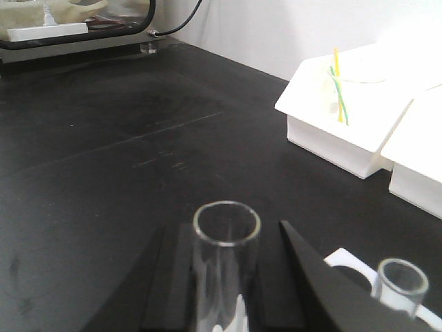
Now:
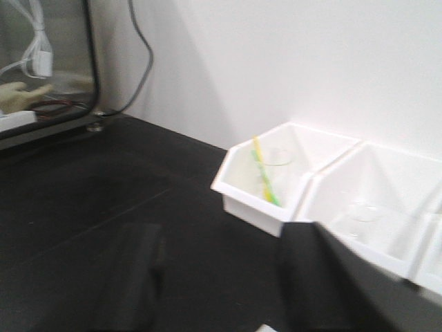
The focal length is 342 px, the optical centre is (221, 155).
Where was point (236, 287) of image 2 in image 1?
[296, 216]
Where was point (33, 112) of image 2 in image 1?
[86, 24]
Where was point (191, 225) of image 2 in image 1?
[245, 149]
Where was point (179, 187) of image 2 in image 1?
[233, 112]
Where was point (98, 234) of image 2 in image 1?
[141, 144]
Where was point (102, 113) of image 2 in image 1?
[156, 31]
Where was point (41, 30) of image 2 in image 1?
out of view
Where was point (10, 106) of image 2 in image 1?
[63, 17]
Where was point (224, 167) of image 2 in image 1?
[293, 82]
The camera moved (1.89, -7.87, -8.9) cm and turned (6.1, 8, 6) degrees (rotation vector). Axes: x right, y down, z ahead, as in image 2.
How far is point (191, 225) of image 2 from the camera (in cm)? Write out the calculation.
Match in image 1: (245, 149)
Lens distortion: small
Without the rotation = (245, 149) rotated by (-6.1, -8, -6) degrees = (198, 186)
Disparity in y = 186 - 225 = -39 px
Pixels from centre = 186 - 155 = 31 px
Depth = (focal length * move down - pixels from centre * move ahead) / disparity = (342 * (-7.87) - 31 * (-8.9)) / (-39) = (-2691.54 - (-275.9)) / (-39) = -2415.64 / (-39) = 61.9 cm
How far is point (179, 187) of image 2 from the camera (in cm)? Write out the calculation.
Match in image 1: (233, 112)
Lens distortion: small
Without the rotation = (233, 112) rotated by (-6.1, -8, -6) degrees = (183, 150)
Disparity in y = 150 - 187 = -37 px
Pixels from centre = 150 - 155 = -5 px
Depth = (focal length * move down - pixels from centre * move ahead) / disparity = (342 * (-7.87) - (-5) * (-8.9)) / (-37) = (-2691.54 - 44.5) / (-37) = -2736.04 / (-37) = 73.9 cm
